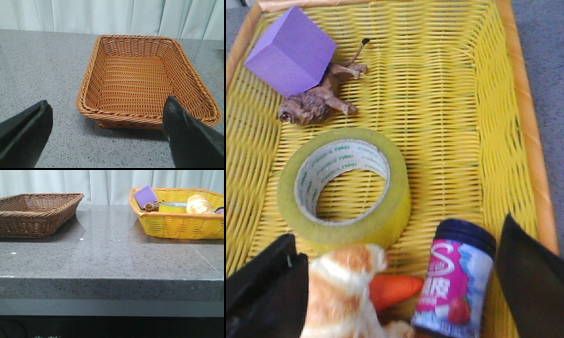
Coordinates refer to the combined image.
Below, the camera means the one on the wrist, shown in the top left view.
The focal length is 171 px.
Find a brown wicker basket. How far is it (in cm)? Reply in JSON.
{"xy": [140, 115], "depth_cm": 26.9}
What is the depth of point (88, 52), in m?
0.578
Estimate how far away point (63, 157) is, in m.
0.279
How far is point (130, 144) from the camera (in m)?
0.302
